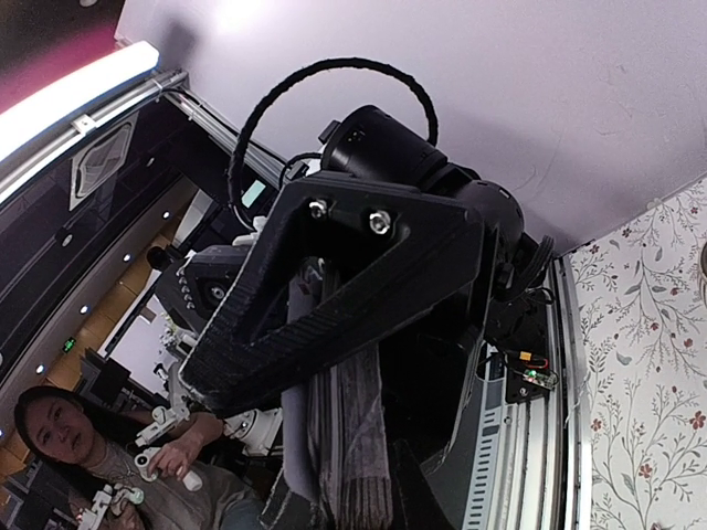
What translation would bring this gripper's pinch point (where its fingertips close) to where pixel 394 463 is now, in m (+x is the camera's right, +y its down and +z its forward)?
(0.007, -0.011, -0.023)

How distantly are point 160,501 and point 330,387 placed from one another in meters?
0.96

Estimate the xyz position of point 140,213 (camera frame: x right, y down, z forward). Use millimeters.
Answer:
(-3229, -742, 5020)

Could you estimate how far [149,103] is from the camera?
565 mm

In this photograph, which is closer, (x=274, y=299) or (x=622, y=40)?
(x=274, y=299)

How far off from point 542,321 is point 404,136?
0.45 meters

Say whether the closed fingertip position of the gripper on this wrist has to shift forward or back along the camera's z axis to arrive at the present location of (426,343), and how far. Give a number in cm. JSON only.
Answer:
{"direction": "forward", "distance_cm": 3.6}

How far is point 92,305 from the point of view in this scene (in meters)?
4.79

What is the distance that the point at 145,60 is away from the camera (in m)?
0.51

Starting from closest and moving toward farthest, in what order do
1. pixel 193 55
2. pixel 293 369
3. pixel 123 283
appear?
1. pixel 293 369
2. pixel 193 55
3. pixel 123 283

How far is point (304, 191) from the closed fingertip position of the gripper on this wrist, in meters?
0.08

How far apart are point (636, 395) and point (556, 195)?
1.224 ft

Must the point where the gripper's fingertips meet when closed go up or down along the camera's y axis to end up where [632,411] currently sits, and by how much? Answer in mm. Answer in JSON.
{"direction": "down", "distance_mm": 119}

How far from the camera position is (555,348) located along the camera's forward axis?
19.32 inches

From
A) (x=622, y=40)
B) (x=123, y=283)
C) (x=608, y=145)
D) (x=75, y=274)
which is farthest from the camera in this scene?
(x=123, y=283)

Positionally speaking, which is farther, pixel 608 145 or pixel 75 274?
pixel 75 274

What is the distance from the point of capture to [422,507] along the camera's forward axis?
61 mm

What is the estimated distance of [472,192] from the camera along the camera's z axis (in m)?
0.20

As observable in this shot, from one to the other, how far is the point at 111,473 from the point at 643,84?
1.31m

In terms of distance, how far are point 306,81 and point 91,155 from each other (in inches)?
144.45

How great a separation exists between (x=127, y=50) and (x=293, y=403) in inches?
26.12

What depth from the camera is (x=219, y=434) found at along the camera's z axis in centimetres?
89.1

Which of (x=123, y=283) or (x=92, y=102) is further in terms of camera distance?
(x=123, y=283)

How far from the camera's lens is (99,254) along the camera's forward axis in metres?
4.60

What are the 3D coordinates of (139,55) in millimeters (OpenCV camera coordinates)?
(-363, -349, 496)

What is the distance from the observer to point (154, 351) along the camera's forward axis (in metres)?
3.32

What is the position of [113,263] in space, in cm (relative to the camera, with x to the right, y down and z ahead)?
(-368.0, 0.7, 492.4)
